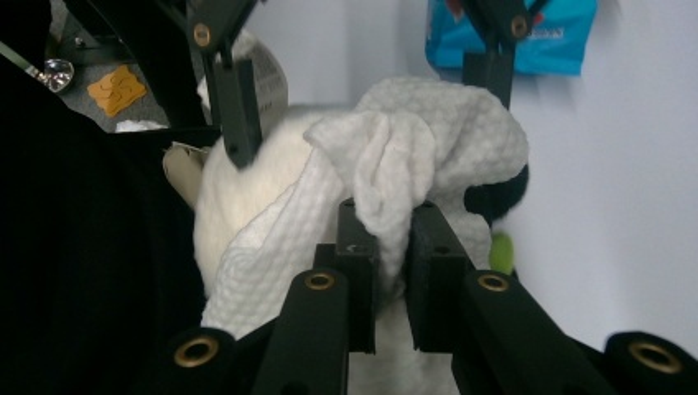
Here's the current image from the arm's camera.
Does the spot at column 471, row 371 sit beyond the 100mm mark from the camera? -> no
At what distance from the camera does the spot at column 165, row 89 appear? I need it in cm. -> 46.5cm
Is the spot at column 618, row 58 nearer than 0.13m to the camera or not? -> no
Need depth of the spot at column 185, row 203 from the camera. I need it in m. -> 0.365m
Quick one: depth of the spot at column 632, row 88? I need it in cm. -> 29.9cm
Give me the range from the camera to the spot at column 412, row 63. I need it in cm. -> 31.1cm
